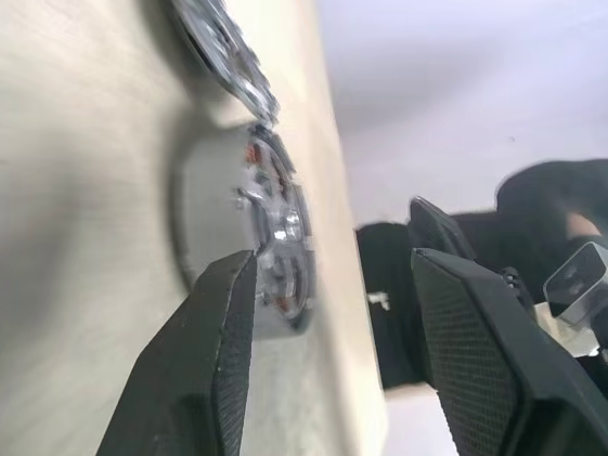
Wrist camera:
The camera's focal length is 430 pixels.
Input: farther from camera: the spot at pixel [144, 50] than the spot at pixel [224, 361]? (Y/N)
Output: Y
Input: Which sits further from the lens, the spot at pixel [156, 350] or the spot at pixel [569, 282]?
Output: the spot at pixel [569, 282]
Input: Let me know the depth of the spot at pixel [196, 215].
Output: 14.5 centimeters
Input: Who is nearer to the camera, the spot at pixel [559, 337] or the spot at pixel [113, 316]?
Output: the spot at pixel [113, 316]
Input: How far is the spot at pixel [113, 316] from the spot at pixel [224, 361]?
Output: 6.3 centimeters
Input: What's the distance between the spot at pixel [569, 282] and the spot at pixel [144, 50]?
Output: 25.3 centimeters
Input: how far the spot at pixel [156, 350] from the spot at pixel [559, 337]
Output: 26.3 centimeters
